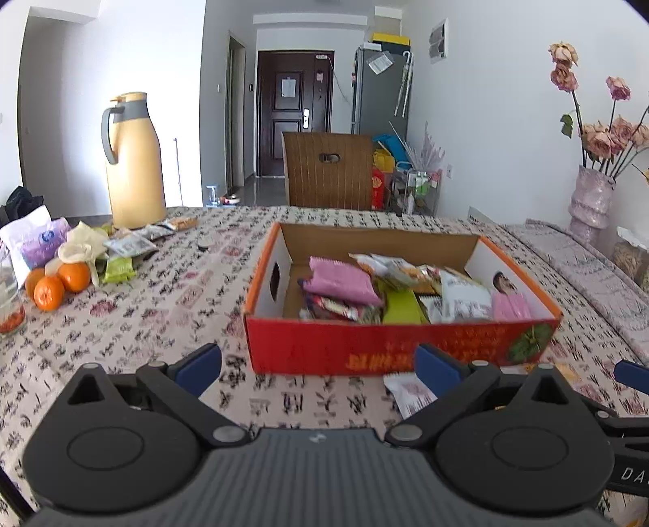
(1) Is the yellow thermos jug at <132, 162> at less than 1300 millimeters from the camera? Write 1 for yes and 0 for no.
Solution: 1
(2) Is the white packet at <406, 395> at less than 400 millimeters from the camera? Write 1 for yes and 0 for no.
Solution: 1
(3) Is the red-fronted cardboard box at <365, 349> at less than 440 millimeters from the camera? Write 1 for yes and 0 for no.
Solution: 1
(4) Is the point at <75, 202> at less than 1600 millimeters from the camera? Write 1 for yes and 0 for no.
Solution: 0
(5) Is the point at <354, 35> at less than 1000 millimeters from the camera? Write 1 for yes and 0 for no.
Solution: 0
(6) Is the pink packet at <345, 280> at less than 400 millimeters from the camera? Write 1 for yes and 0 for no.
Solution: 1
